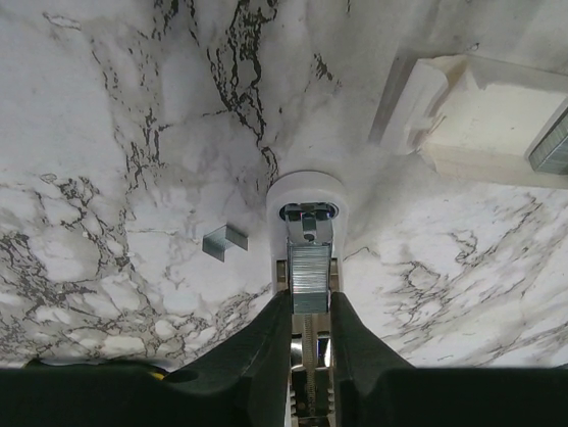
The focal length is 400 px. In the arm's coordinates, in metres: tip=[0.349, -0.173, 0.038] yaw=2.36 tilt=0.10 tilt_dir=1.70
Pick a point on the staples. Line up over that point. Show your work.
Staples: at (308, 278)
Spot straight below the gripper: (311, 300)
Offset right in the image ≈ -0.001 m
Offset up in the image ≈ 0.011 m
Image right, in the arm's axes = (cos(yaw), sin(yaw)) = (cos(2.36), sin(2.36)) = (-0.710, 0.704)
Image up, in the arm's axes = (-sin(yaw), cos(yaw)) = (-0.704, -0.710)
Move = offset right × image right + offset up × image up = -0.001 × (-0.710, 0.704) + 0.011 × (-0.704, -0.710) = (-0.007, -0.009) m
Goal = tip + move = (0.349, -0.173) + (-0.007, -0.009) = (0.342, -0.182) m
Distance to move = √((-0.007)² + (-0.009)²) = 0.011 m
Lined up before the move (within 0.02 m)? 0.011 < 0.02, so yes
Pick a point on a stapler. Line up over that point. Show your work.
Stapler: at (306, 204)
Spot straight below the gripper: (311, 300)
Offset right in the image ≈ 0.000 m
Offset up in the image ≈ 0.034 m
Image right, in the arm's axes = (cos(yaw), sin(yaw)) = (cos(2.36), sin(2.36)) = (-0.710, 0.704)
Image up, in the arm's axes = (-sin(yaw), cos(yaw)) = (-0.704, -0.710)
Move = offset right × image right + offset up × image up = 0.000 × (-0.710, 0.704) + 0.034 × (-0.704, -0.710) = (-0.024, -0.024) m
Goal = tip + move = (0.349, -0.173) + (-0.024, -0.024) = (0.325, -0.197) m
Distance to move = √((-0.024)² + (-0.024)²) = 0.034 m
Lined up before the move (within 0.02 m)? 0.034 ≥ 0.02, so no
